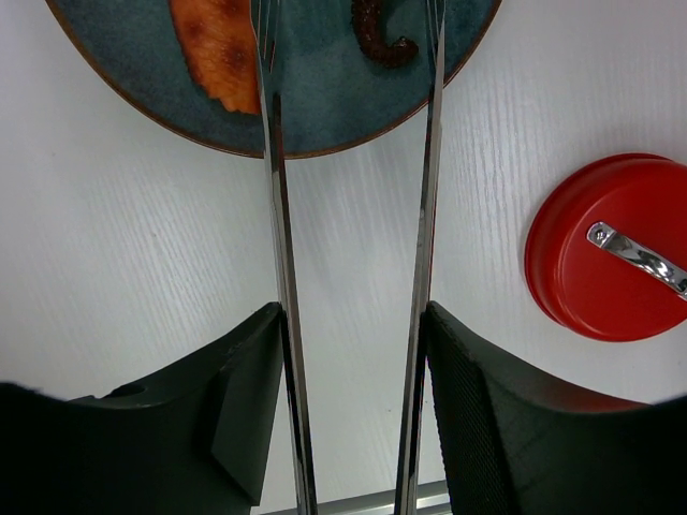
Query: How far away does pixel column 557, row 210 sit from the point where this was shot? Round it.
Result: It's about 9 inches away.
Query: What's the 3D distance pixel column 311, row 200 to pixel column 151, row 18? Round it.
Result: Best guess: 4 inches.
Query: Let me know the depth of pixel column 311, row 200. Round it.
Result: Depth: 9 inches.
Query: how much farther is pixel column 64, row 376 compared to pixel column 151, row 18
Round it.
Result: Approximately 3 inches.
